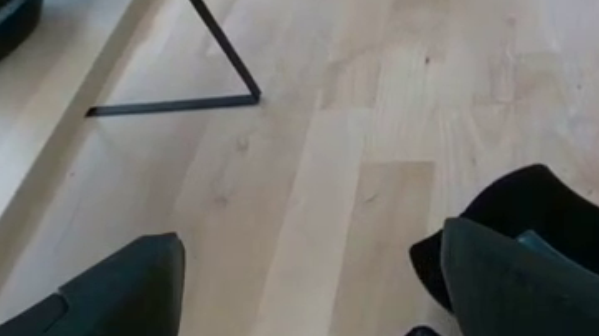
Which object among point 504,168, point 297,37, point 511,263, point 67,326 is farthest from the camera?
point 297,37

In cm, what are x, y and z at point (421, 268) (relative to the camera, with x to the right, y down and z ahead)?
(5.9, 4.9, 27.3)

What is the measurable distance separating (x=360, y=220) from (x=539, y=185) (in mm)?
105

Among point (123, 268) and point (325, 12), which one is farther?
point (325, 12)

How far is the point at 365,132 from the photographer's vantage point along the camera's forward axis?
0.38 m

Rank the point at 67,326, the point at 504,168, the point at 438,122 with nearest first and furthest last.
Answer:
the point at 67,326
the point at 504,168
the point at 438,122

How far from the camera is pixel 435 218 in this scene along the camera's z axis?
323 millimetres

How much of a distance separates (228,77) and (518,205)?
27.4 cm

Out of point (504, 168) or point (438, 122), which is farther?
point (438, 122)

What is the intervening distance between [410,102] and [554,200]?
0.434ft

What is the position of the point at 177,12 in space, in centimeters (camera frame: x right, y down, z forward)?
(-13.5, -17.1, 57.7)

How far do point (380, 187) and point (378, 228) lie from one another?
0.03 metres

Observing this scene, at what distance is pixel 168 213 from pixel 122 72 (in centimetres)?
21.4

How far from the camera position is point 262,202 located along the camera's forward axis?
1.234ft

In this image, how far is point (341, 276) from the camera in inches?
12.67

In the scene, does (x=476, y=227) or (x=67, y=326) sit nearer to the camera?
(x=67, y=326)

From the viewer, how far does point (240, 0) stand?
1.780 feet

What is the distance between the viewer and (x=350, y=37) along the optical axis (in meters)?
0.45

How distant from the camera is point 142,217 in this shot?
40.8 cm

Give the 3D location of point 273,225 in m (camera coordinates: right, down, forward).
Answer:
(-0.018, 0.038, 0.361)

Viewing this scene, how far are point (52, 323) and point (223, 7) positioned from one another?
52.0 cm

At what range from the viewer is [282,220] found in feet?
1.19

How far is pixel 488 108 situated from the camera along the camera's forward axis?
1.173 feet
